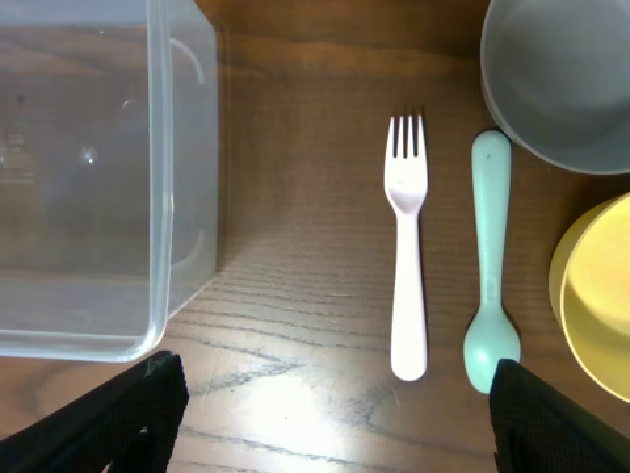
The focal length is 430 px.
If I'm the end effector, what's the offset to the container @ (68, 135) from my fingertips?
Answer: Go 6.7 inches left, 0.6 inches up and 7.9 inches forward.
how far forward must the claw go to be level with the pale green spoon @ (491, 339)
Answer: About 5.5 inches, forward only.
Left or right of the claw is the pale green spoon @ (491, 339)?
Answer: For the pale green spoon @ (491, 339), it's right.
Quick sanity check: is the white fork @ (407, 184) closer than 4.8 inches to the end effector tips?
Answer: No
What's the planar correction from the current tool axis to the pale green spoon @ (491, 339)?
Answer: To center the pale green spoon @ (491, 339) on the tool axis, the gripper moves 3.8 inches right and 3.7 inches down.
